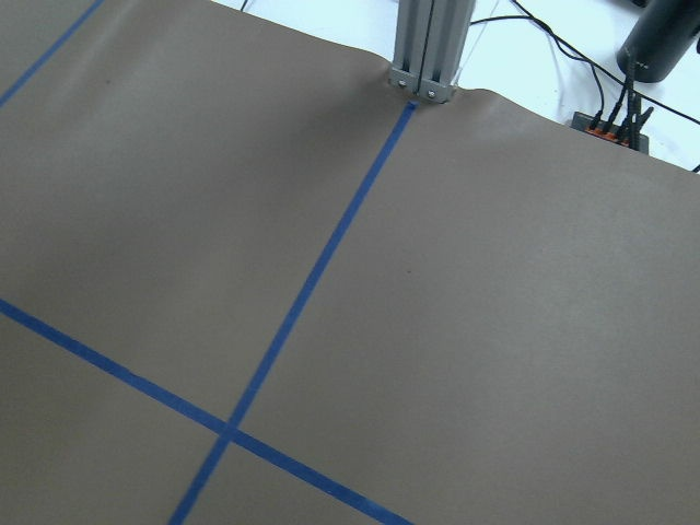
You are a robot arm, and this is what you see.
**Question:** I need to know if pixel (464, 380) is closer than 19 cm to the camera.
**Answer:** no

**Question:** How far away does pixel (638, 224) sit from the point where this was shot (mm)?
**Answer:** It's about 462 mm away.

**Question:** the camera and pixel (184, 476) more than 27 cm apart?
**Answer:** yes

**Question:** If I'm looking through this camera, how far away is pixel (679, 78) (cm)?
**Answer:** Pixel (679, 78) sits about 66.3 cm away.

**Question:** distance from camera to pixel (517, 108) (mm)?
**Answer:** Somewhere near 516 mm.

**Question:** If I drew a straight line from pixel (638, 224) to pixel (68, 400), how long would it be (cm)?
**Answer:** 51.6 cm or so.

